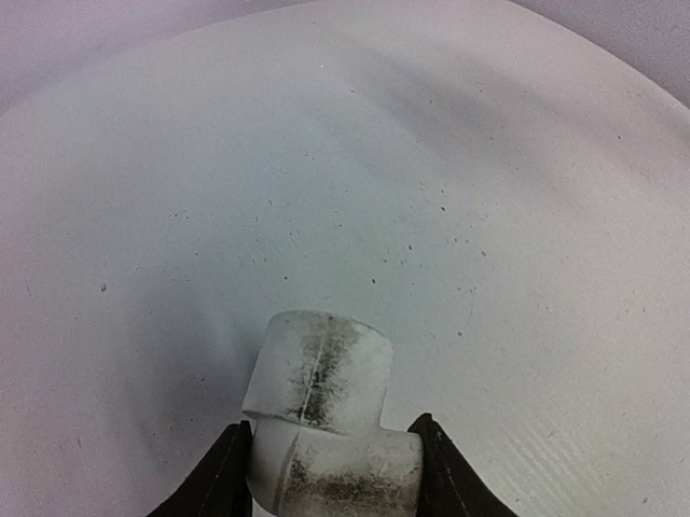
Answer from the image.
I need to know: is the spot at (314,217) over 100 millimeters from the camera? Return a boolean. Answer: True
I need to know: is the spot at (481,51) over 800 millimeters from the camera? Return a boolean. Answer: False
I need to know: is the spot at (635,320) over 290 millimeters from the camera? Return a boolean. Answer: False
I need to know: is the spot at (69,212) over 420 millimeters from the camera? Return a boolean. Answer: False
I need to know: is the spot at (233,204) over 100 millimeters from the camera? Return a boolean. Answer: True
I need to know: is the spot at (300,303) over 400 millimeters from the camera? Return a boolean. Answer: False
